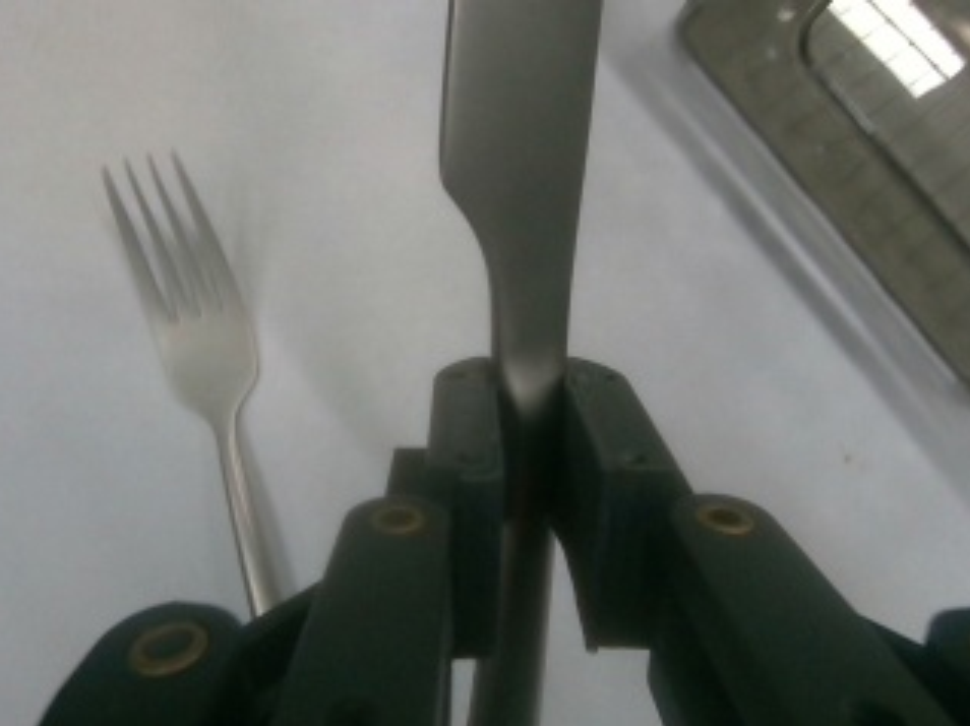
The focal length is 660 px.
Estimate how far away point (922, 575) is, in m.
0.181
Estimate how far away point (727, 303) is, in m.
0.189
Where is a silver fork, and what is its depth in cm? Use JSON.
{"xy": [193, 309], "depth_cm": 17.4}
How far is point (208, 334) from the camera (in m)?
0.174
